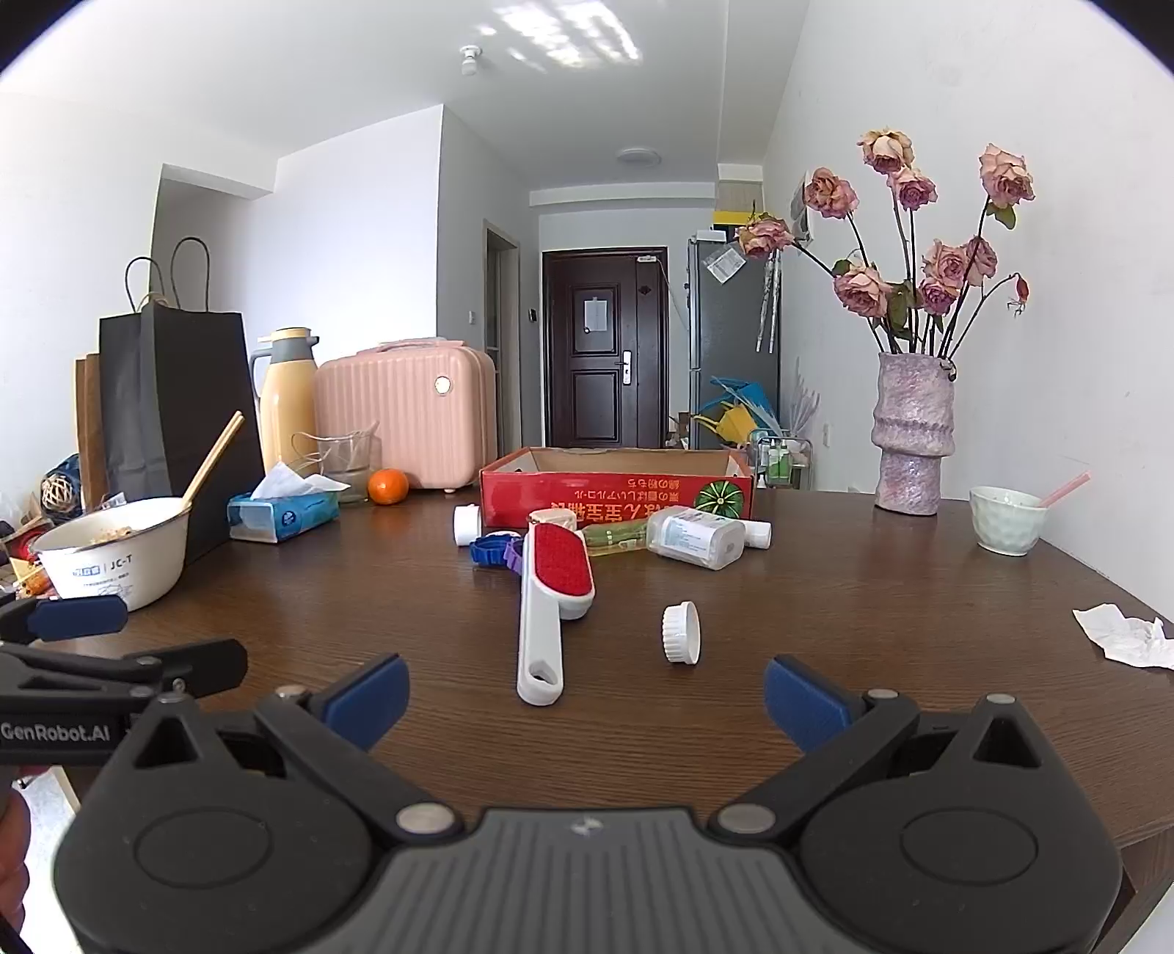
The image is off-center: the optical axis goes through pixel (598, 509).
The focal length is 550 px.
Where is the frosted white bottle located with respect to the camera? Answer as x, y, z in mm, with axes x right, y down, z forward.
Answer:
(117, 11, 513)
